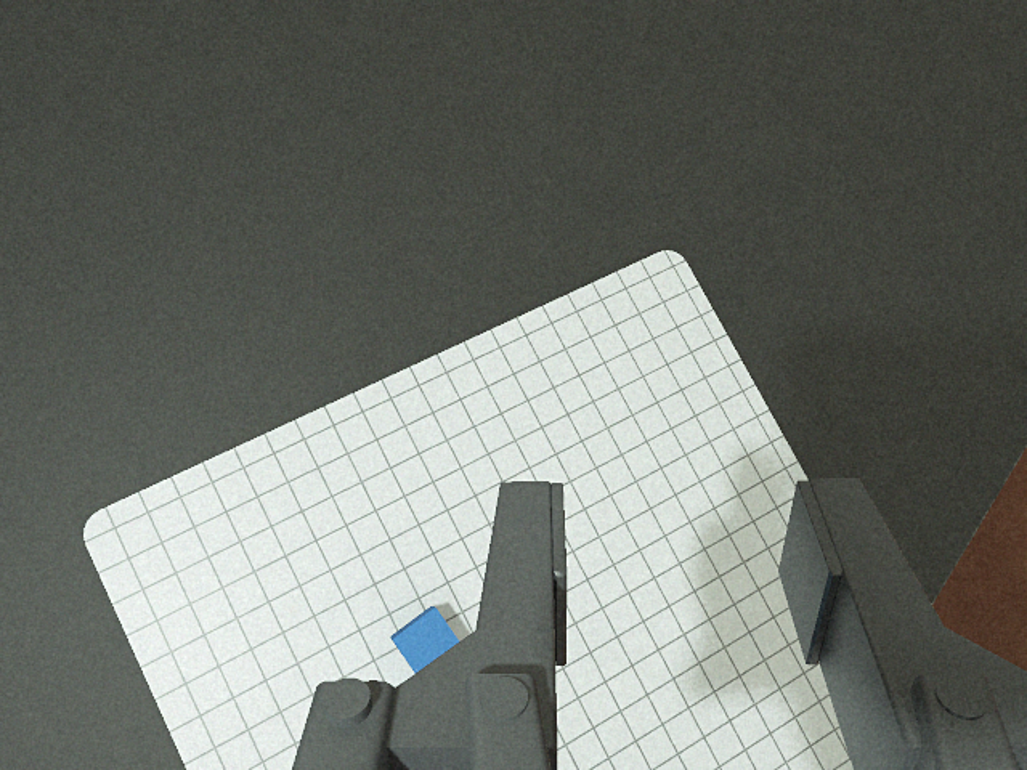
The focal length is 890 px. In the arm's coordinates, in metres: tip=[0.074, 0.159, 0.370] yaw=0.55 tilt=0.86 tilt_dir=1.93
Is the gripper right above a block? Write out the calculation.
Block: pixel (424, 639)
Going straight down, the gripper lands at: (442, 571)
Error right in the picture ≈ -0.010 m
Error up in the picture ≈ -0.028 m
Picture right, in the arm's axes = (cos(yaw), sin(yaw)) = (cos(0.55), sin(0.55)) = (0.853, 0.523)
Picture up, in the arm's axes = (-sin(yaw), cos(yaw)) = (-0.523, 0.853)
Move = error right · picture right + error up · picture up = -0.010 · (0.853, 0.523) + (-0.028) · (-0.523, 0.853) = (0.006, -0.029) m
Goal = tip + move = (0.074, 0.159) + (0.006, -0.029) = (0.080, 0.130) m
Distance to move = √(0.006² + (-0.029)²) = 0.030 m
Lined up (within 0.02 m)? 0.030 ≥ 0.02, so no
